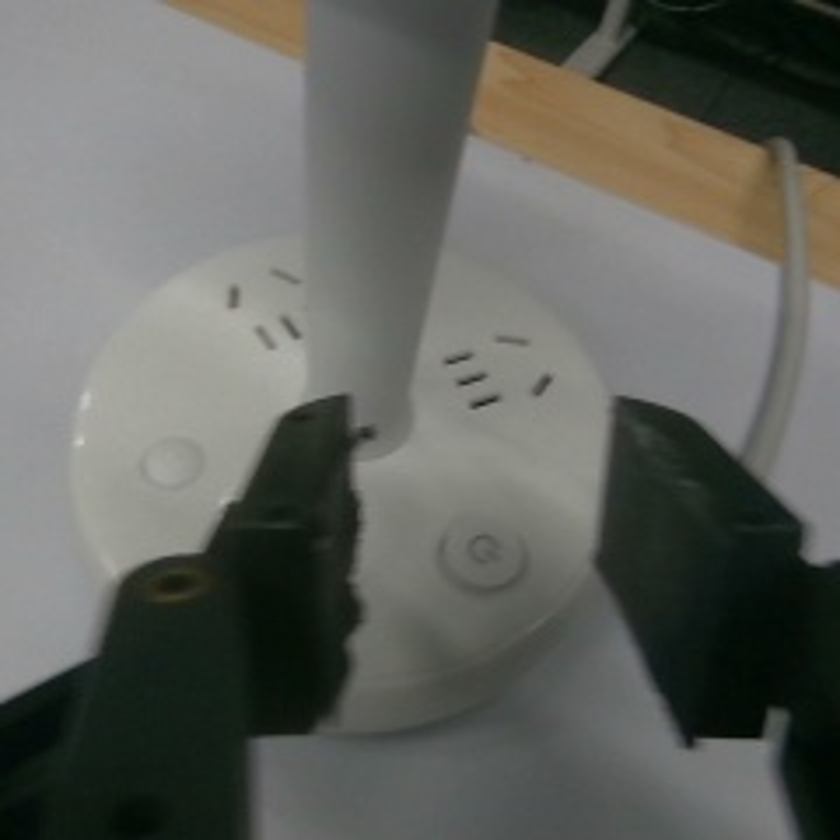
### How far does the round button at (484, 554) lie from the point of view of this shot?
~5.7 inches

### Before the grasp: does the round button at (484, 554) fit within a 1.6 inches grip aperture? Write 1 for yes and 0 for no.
1

